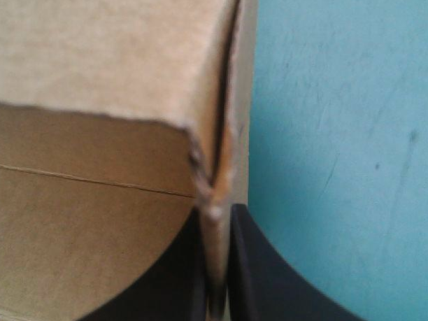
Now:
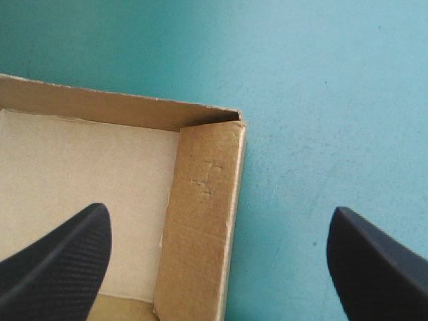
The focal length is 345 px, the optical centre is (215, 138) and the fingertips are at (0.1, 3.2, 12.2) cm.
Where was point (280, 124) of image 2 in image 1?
[332, 30]
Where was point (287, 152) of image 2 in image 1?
[342, 62]
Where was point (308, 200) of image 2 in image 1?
[369, 117]
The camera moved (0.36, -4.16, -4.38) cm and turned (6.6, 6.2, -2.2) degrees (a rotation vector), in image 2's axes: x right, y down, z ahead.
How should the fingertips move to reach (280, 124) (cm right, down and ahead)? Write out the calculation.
In image 1: (332, 30)
Lens distortion: small
Corrected for the turn = (332, 30) rotated by (-6.6, -6.2, 2.2) degrees = (292, 78)
Parallax in y = 78 - 124 = -46 px
Pixels from centre = 78 - 138 = -60 px
Depth = (focal length · move down - pixels from centre · move ahead) / parallax = (345 · (-4.16) - (-60) · (-4.38)) / (-46) = (-1435.2 - 262.8) / (-46) = -1698 / (-46) = 36.9 cm
Right of the camera = (x - centre x) · depth / focal length = (280 - 215) · 36.9 / 345 = 7.0 cm
Down from the camera = (y - centre y) · depth / focal length = (124 - 138) · 36.9 / 345 = -1.5 cm
Offset = (right, down, depth) - fingertips = (7.0, -1.5, 36.9) - (0.1, 3.2, 12.2) = (6.9, -4.7, 24.7) cm
Between the fingers? no
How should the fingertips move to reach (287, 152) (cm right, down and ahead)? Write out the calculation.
In image 1: (342, 62)
Lens distortion: small
Corrected for the turn = (342, 62) rotated by (-6.6, -6.2, 2.2) degrees = (301, 109)
Parallax in y = 109 - 152 = -43 px
Pixels from centre = 109 - 138 = -29 px
Depth = (focal length · move down - pixels from centre · move ahead) / parallax = (345 · (-4.16) - (-29) · (-4.38)) / (-43) = (-1435.2 - 127.02) / (-43) = -1562.22 / (-43) = 36.3 cm
Right of the camera = (x - centre x) · depth / focal length = (287 - 215) · 36.3 / 345 = 7.6 cm
Down from the camera = (y - centre y) · depth / focal length = (152 - 138) · 36.3 / 345 = 1.5 cm
Offset = (right, down, depth) - fingertips = (7.6, 1.5, 36.3) - (0.1, 3.2, 12.2) = (7.5, -1.7, 24.1) cm
Between the fingers? no
